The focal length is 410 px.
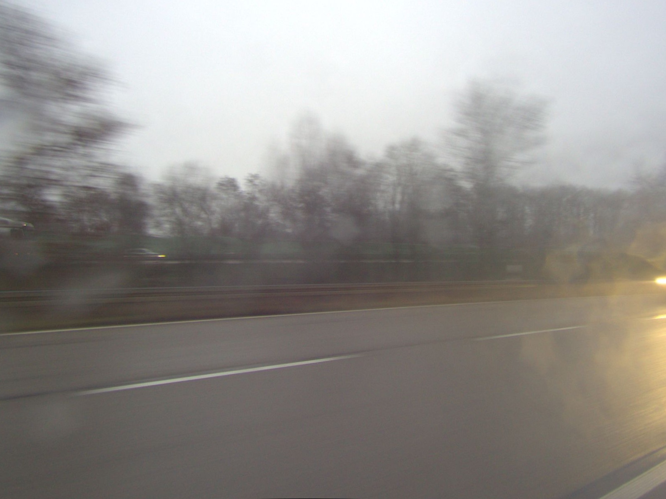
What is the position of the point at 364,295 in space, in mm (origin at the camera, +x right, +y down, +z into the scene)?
(988, 1397, 12870)

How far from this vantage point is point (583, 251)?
18.9 meters

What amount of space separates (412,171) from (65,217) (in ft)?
86.7

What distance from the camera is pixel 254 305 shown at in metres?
9.81

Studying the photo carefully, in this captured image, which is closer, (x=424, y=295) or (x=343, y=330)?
(x=343, y=330)

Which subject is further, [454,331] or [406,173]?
[406,173]

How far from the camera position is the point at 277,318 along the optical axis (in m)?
8.85

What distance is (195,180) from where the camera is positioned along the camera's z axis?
2729cm

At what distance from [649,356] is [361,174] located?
65.6ft

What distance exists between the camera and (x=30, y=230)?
12.4m

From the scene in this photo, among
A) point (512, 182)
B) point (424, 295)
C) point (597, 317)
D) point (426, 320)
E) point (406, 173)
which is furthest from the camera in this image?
point (406, 173)

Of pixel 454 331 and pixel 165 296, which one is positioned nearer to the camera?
pixel 454 331

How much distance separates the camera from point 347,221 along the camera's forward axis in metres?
26.0

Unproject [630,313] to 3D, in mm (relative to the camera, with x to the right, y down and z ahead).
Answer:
(7751, 1608, 11099)

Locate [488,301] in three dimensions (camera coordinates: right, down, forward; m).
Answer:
(4.98, 1.61, 13.44)

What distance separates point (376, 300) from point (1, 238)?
10.4 meters

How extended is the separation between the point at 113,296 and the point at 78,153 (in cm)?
630

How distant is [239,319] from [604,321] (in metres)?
8.29

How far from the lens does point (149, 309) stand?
362 inches

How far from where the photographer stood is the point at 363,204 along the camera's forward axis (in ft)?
84.6

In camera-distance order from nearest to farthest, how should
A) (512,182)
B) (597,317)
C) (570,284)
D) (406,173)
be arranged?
(597,317) < (570,284) < (512,182) < (406,173)

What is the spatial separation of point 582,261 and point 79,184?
21038 mm

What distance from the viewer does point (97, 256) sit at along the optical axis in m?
13.4
